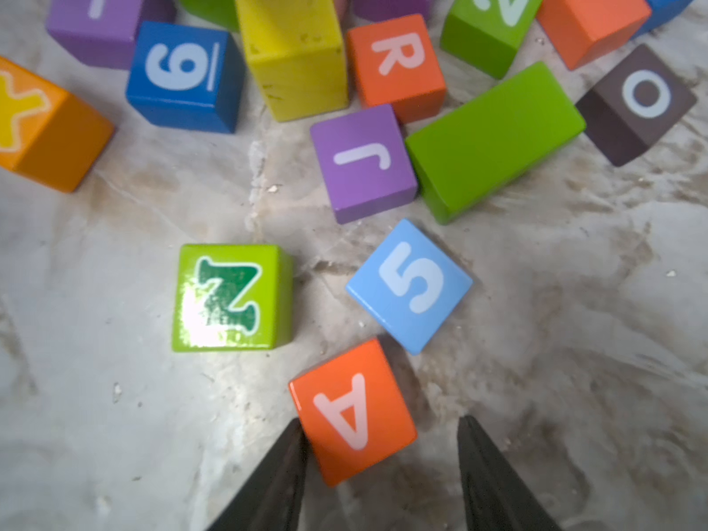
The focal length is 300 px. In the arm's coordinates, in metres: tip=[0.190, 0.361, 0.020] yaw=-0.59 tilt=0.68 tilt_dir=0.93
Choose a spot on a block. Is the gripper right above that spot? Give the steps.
Block: pixel (353, 410)
Where the gripper would land: (386, 434)
Error right in the picture ≈ -0.010 m
Error up in the picture ≈ 0.009 m
Picture right, in the arm's axes = (cos(yaw), sin(yaw)) = (cos(-0.59), sin(-0.59)) = (0.831, -0.556)
Picture up, in the arm's axes = (-sin(yaw), cos(yaw)) = (0.556, 0.831)
Move = error right · picture right + error up · picture up = -0.010 · (0.831, -0.556) + 0.009 · (0.556, 0.831) = (-0.003, 0.013) m
Goal = tip + move = (0.190, 0.361) + (-0.003, 0.013) = (0.187, 0.374) m
Length of the move = √((-0.003)² + 0.013²) = 0.013 m
Lined up (within 0.02 m)? 0.013 < 0.02, so yes
